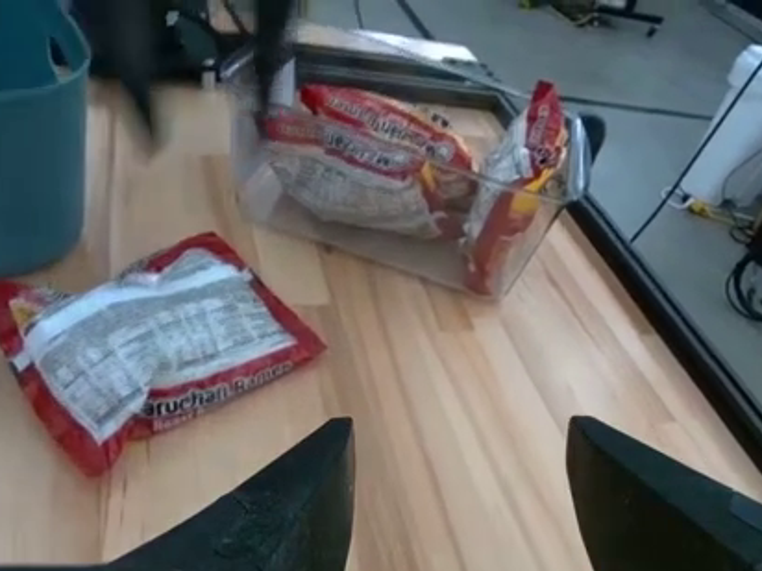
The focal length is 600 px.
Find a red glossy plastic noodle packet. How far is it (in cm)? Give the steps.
Pixel: (524, 159)
Edges: (480, 292), (548, 83)
Size in the image = √((548 − 480)² + (292 − 83)²) = 220 px
Real size ≈ 15.6 cm
Depth = focal length × real size ÷ size in the image = 600 × 15.6 ÷ 220 = 42.5 cm
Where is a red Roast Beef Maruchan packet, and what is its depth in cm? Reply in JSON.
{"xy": [134, 352], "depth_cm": 28.5}
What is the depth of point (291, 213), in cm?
42.8
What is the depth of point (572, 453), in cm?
10.5
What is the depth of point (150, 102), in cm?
21.8
